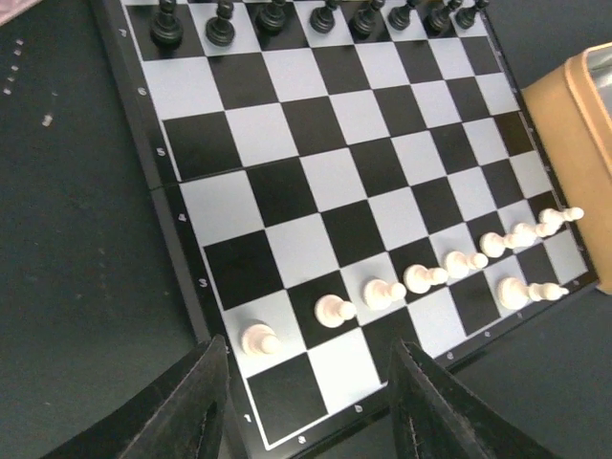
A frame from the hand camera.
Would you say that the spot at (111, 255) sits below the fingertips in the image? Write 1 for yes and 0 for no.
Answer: 0
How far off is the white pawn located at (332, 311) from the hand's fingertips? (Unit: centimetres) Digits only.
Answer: 8.5
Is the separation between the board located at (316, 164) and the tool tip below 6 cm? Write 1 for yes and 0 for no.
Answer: 0
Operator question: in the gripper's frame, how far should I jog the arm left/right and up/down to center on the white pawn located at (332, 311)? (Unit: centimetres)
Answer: right by 1.0 / down by 4.1
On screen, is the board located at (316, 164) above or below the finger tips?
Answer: above
